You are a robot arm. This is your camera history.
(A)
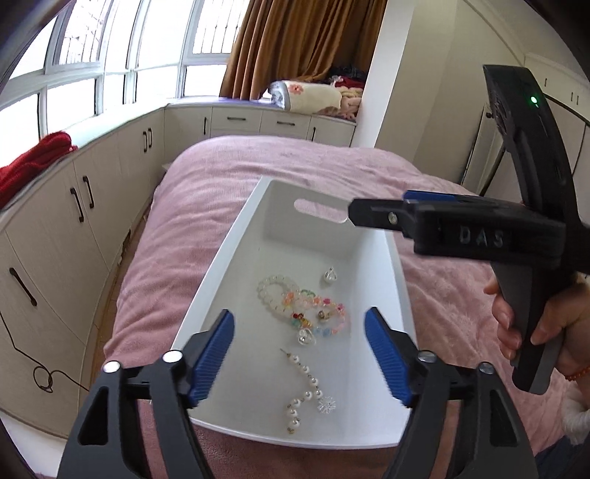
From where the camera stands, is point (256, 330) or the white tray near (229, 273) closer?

white tray near (229, 273)

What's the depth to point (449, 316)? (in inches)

12

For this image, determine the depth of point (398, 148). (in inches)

54

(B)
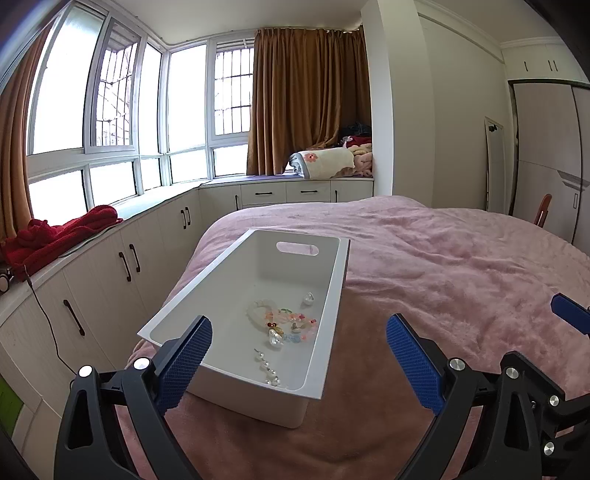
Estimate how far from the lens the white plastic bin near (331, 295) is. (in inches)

10

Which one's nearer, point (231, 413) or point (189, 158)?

point (231, 413)

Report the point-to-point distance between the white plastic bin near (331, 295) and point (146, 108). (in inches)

101

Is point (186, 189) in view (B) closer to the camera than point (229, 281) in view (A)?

no

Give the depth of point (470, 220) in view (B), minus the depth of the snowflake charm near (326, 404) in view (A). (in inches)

25

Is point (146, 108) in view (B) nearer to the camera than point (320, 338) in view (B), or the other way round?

point (320, 338) in view (B)

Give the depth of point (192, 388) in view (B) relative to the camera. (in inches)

8

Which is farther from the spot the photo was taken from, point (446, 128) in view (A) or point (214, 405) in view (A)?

point (446, 128) in view (A)

